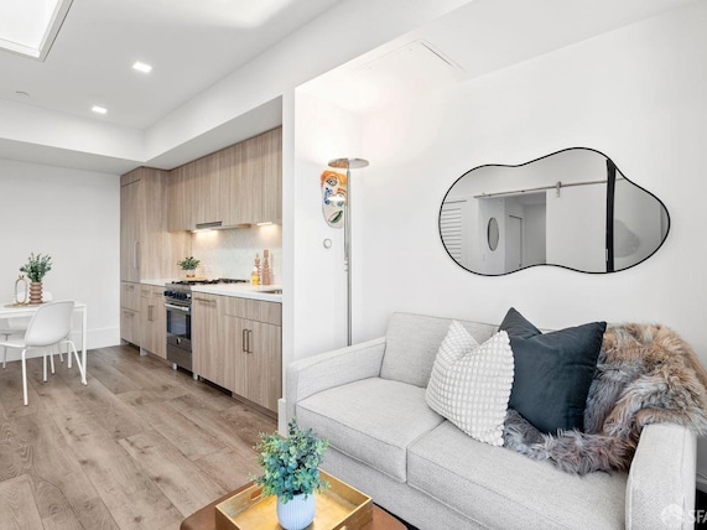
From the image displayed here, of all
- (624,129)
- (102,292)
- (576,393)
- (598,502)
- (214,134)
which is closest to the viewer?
(598,502)

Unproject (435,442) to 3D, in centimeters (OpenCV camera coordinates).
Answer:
(33, 71, 158)

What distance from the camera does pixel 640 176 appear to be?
1864mm

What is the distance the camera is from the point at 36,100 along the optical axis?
3.92 meters

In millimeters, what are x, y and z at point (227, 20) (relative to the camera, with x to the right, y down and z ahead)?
(-803, -1559, 2551)

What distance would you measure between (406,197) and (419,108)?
2.02ft

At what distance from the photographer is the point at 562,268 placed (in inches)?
83.2

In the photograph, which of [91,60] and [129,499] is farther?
[91,60]

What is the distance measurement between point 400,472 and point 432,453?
17cm

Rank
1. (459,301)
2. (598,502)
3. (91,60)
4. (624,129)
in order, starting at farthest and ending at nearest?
(91,60) → (459,301) → (624,129) → (598,502)

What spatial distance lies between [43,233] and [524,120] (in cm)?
551

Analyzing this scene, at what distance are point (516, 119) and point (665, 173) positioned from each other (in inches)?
31.7

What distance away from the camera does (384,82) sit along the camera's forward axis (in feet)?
8.43

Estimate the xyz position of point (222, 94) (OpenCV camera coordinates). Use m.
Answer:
(-1.11, -1.44, 3.39)

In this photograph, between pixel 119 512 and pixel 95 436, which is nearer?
pixel 119 512

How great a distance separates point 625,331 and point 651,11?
1462 mm

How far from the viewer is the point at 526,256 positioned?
225cm

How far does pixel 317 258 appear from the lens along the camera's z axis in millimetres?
2827

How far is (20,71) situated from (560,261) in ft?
14.1

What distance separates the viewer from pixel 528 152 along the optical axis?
2235 millimetres

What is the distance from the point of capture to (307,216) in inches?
109

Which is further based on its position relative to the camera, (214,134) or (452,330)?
(214,134)

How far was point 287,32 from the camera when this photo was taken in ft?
8.91
